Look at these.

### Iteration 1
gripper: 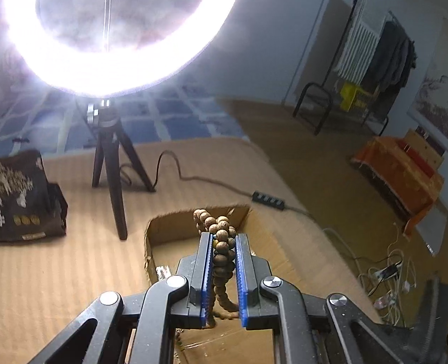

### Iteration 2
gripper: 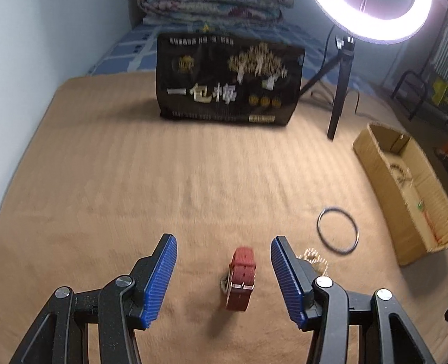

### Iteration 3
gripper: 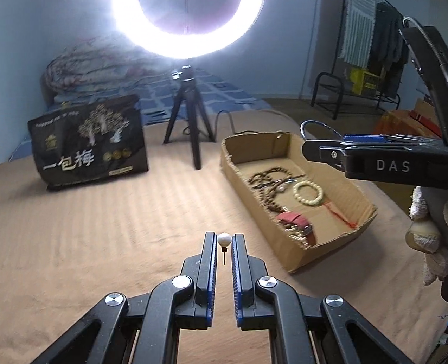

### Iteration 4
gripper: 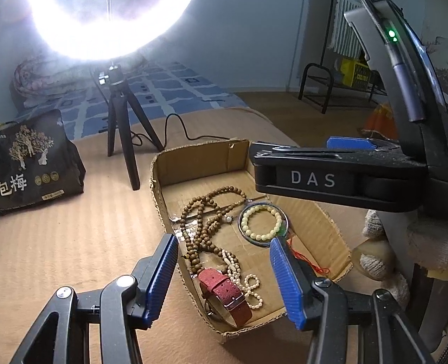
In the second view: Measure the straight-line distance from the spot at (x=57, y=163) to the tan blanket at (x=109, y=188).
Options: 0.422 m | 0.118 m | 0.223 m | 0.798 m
0.118 m
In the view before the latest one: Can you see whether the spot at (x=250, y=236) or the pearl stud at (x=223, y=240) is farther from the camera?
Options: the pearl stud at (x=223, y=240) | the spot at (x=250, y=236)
the spot at (x=250, y=236)
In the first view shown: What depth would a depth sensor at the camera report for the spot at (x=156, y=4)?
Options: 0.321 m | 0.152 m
0.152 m
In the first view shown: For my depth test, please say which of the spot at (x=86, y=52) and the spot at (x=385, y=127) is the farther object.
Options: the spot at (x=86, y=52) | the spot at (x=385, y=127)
the spot at (x=385, y=127)
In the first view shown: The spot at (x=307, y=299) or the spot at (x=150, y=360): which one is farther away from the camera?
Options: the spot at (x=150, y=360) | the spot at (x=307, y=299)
the spot at (x=307, y=299)
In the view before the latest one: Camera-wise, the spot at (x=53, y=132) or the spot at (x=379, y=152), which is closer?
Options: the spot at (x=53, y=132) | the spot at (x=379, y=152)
the spot at (x=379, y=152)
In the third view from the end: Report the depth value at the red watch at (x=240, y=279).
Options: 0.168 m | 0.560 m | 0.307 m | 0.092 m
0.168 m
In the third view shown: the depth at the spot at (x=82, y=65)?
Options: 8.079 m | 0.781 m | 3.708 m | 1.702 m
0.781 m
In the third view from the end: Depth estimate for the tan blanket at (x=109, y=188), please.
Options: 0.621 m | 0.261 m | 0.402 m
0.261 m
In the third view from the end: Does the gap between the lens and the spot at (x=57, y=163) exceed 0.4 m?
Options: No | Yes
No
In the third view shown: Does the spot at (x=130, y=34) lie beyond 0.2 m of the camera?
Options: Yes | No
Yes
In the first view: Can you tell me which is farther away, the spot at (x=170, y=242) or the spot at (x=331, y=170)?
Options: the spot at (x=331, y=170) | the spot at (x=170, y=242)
the spot at (x=331, y=170)
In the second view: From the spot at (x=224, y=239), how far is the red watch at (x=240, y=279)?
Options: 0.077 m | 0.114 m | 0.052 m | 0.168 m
0.077 m
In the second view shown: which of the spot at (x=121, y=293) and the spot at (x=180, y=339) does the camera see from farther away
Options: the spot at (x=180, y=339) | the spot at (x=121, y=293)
the spot at (x=180, y=339)
